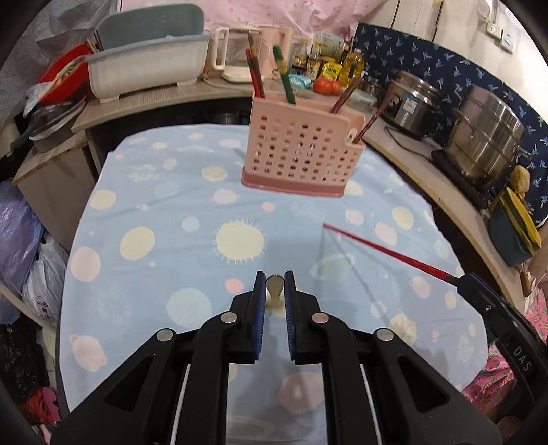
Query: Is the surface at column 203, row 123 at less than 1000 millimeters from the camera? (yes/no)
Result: Yes
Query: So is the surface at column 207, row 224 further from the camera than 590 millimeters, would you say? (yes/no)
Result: No
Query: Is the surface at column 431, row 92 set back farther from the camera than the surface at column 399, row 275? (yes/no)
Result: Yes
